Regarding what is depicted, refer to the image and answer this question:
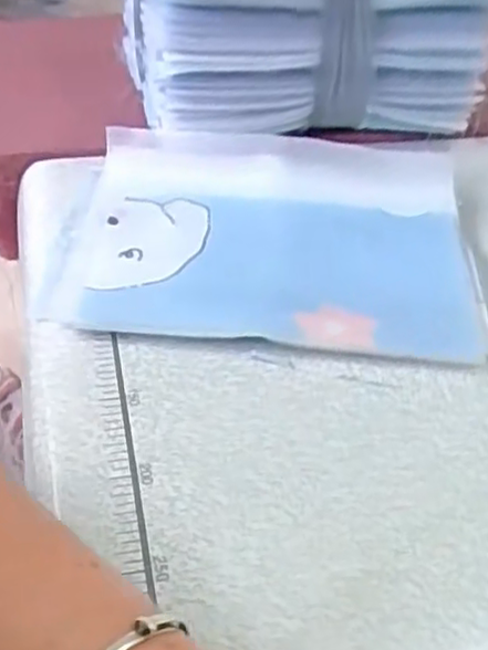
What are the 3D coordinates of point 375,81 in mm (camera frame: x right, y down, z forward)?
(92, -166, 550)

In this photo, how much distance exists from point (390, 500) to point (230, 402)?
9.4 centimetres

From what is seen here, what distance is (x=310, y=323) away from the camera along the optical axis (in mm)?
415

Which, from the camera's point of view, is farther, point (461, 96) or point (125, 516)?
point (461, 96)

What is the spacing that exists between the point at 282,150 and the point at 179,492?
0.274 m

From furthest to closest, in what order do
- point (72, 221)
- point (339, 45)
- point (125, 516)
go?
point (339, 45) → point (72, 221) → point (125, 516)

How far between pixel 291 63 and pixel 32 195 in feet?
0.637

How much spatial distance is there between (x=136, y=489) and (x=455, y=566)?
0.141 m

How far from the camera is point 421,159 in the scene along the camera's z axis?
1.694 ft

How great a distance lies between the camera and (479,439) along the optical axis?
36.2 cm

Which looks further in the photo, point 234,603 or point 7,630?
point 234,603

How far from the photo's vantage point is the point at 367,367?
39.5cm

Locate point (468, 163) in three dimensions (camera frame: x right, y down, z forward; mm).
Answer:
(166, -117, 576)

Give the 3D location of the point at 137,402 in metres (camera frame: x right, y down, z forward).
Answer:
(-0.052, 0.039, 0.367)

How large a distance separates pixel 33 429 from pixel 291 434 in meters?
0.125

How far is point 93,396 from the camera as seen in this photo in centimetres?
36.9

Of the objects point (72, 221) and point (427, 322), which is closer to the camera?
point (427, 322)

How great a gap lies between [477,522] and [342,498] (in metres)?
0.060

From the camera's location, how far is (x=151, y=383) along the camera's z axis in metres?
0.379

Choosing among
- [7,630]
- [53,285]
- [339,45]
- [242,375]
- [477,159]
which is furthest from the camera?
[477,159]

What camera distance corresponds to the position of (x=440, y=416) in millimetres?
373

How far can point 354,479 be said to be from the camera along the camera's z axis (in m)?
0.336

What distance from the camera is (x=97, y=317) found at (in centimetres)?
40.5
